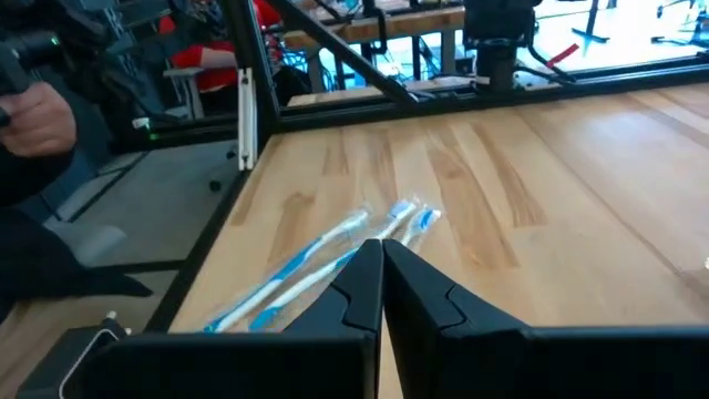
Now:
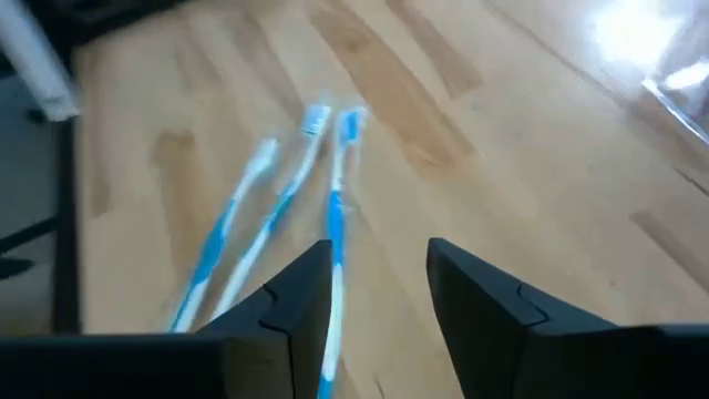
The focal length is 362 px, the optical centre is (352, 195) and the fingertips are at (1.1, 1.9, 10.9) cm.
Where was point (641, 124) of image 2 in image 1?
[689, 291]
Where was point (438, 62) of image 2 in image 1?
[514, 202]
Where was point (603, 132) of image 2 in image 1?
[647, 287]
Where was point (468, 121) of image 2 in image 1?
[521, 245]
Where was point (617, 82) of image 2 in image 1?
[679, 257]
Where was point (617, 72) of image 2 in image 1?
[681, 249]
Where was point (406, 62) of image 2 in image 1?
[487, 194]
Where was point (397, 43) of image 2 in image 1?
[486, 182]
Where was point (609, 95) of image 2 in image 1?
[667, 264]
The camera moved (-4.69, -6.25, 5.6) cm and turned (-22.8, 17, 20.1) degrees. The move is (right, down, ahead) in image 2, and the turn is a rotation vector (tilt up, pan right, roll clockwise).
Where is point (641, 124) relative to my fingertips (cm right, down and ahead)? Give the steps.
Same point in image 1: (689, 291)
Lens distortion: small
Without the rotation = (689, 291) rotated by (22.8, -17, -20.1) degrees = (523, 57)
Disparity in x = 523 - 641 = -118 px
Pixels from centre = 523 - 352 = 171 px
Depth = (focal length * move right - pixels from centre * move ahead) / disparity = (362 * (-4.69) - 171 * 5.6) / (-118) = (-1697.78 - 957.6) / (-118) = -2655.38 / (-118) = 22.5 cm
Right of the camera ~ 18.2 cm
Down from the camera ~ -4.5 cm
Offset = (right, down, depth) - fingertips = (18.2, -4.5, 22.5) - (1.1, 1.9, 10.9) = (17.1, -6.4, 11.6) cm
Between the fingers? no
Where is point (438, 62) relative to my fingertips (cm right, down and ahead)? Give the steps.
Same point in image 1: (514, 202)
Lens distortion: small
Without the rotation = (514, 202) rotated by (22.8, -17, -20.1) degrees = (374, 18)
Disparity in x = 374 - 438 = -64 px
Pixels from centre = 374 - 352 = 22 px
Depth = (focal length * move right - pixels from centre * move ahead) / disparity = (362 * (-4.69) - 22 * 5.6) / (-64) = (-1697.78 - 123.2) / (-64) = -1820.98 / (-64) = 28.5 cm
Right of the camera = (x - centre x) * depth / focal length = (438 - 352) * 28.5 / 362 = 6.8 cm
Down from the camera = (y - centre y) * depth / focal length = (62 - 195) * 28.5 / 362 = -10.5 cm
Offset = (right, down, depth) - fingertips = (6.8, -10.5, 28.5) - (1.1, 1.9, 10.9) = (5.7, -12.4, 17.6) cm
Between the fingers? no
